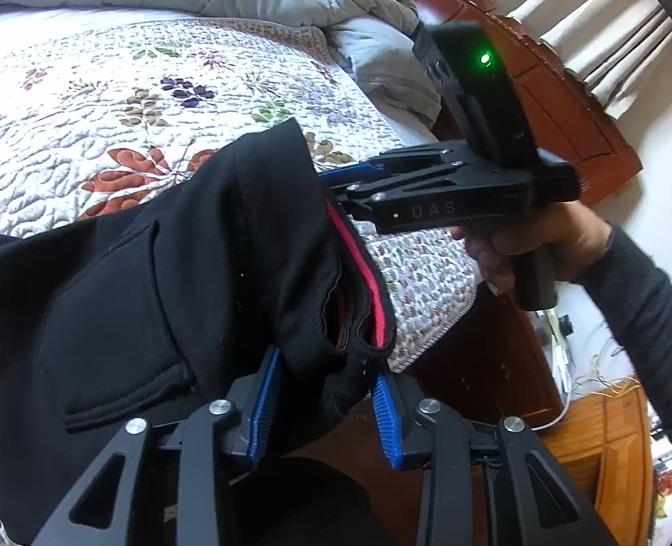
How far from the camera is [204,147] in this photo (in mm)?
261

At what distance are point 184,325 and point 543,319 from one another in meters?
0.966

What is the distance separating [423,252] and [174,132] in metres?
0.366

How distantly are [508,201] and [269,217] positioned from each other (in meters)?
0.114

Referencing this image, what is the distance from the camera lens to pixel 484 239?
0.588ft

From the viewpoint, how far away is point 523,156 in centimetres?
12.1

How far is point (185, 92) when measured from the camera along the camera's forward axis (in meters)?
0.287

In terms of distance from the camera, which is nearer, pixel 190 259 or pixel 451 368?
pixel 190 259

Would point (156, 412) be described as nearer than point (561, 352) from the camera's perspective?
Yes

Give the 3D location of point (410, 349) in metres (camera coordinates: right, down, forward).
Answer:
(0.087, 0.089, 0.322)

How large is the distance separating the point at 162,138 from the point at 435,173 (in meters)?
0.264

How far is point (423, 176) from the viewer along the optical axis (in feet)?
0.494

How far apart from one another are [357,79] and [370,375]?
26.34 inches

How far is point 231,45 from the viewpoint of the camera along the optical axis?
16.36 inches

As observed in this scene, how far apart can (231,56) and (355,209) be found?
47.5cm

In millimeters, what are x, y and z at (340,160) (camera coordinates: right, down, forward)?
(7, -160, 388)

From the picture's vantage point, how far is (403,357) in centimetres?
31.1

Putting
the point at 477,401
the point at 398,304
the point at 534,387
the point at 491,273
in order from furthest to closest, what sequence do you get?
the point at 477,401, the point at 534,387, the point at 398,304, the point at 491,273

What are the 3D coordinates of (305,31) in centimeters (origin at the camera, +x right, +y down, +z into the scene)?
(-6.8, -60.9, 53.4)

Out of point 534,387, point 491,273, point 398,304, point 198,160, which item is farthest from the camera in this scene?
point 534,387

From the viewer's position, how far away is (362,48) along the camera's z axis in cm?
54.1

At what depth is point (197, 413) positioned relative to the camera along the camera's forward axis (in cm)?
6.8

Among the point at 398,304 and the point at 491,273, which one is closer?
the point at 491,273
